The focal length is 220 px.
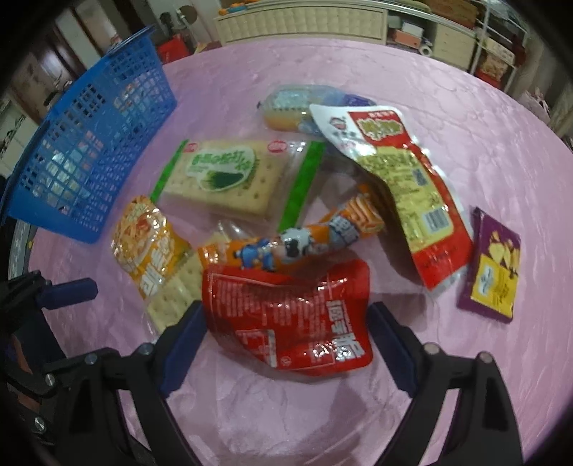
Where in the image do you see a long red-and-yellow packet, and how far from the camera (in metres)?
(412, 186), 0.113 metres

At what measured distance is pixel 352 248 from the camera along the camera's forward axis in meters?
0.123

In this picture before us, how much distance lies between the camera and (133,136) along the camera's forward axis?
179mm

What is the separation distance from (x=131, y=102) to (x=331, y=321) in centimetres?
27.2

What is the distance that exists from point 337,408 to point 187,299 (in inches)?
4.27

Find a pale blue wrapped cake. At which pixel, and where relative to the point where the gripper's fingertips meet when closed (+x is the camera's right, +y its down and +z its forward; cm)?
(297, 103), offset (0.6, -14.5, 1.9)

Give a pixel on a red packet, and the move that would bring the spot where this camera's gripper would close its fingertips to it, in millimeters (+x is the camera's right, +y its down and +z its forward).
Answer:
(287, 315), offset (-2, -2, -30)

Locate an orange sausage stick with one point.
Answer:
[304, 239]

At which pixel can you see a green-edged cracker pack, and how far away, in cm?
(229,175), 14.8 cm

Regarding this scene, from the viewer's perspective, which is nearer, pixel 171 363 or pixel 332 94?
pixel 171 363

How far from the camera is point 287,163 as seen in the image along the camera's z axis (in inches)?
5.71

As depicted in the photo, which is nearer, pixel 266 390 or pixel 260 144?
pixel 266 390

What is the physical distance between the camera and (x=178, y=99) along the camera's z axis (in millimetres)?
223

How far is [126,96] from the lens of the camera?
142 mm

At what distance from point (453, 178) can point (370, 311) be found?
0.120 m

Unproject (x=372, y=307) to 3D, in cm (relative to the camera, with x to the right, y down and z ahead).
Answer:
(4.1, 3.1, 9.8)

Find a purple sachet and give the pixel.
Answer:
(494, 265)

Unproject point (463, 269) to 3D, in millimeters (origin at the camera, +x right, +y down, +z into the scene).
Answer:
(107, 16, 103)

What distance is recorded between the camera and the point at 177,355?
0.071 m

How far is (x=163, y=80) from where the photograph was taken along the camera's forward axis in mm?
181

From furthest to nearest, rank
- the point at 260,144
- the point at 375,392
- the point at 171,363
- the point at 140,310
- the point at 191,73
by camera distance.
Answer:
the point at 191,73 → the point at 260,144 → the point at 140,310 → the point at 375,392 → the point at 171,363

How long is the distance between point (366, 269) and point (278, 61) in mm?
277

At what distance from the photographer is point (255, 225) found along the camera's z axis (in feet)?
0.451
